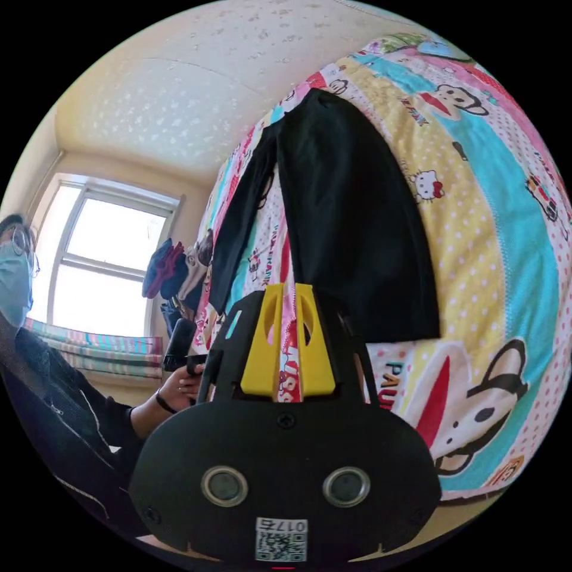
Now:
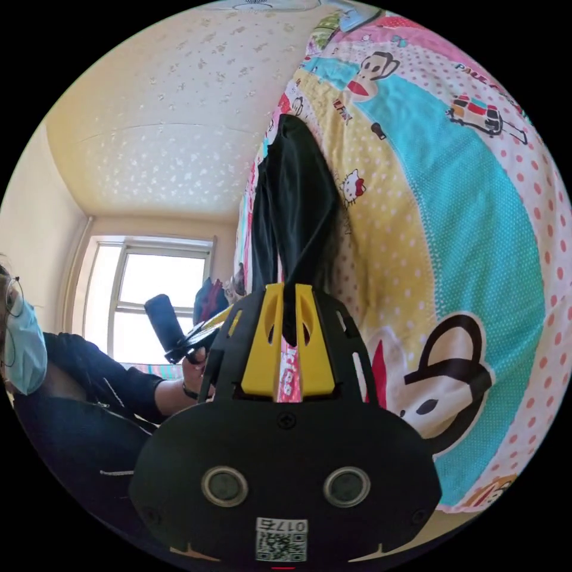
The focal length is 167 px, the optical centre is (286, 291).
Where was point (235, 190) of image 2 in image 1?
[221, 151]
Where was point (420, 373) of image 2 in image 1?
[482, 386]
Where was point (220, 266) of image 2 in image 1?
[181, 228]
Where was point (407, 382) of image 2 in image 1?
[469, 395]
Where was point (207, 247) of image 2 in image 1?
[172, 205]
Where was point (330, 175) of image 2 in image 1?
[395, 161]
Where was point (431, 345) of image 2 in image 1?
[494, 362]
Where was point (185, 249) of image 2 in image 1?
[147, 204]
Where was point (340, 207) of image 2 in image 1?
[408, 198]
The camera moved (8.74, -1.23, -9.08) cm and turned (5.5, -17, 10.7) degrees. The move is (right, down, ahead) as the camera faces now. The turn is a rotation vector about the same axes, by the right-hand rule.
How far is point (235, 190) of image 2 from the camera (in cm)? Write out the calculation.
Same point in image 1: (221, 151)
Lens distortion: too large to triangulate
Depth by eye ≈ 132.1 cm
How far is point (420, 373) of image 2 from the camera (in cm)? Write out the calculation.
Same point in image 1: (482, 386)
Lens distortion: too large to triangulate
Depth by eye ≈ 9.4 cm
